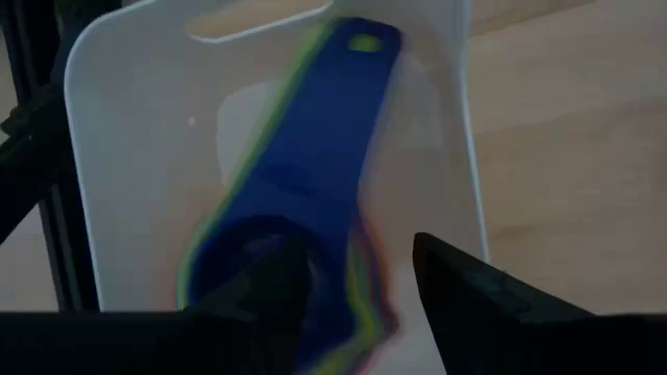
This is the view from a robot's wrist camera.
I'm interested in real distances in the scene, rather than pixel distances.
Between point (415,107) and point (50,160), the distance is 17 cm.
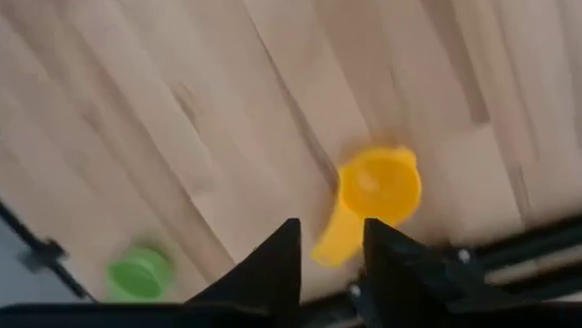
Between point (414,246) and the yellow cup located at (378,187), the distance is 20 cm.
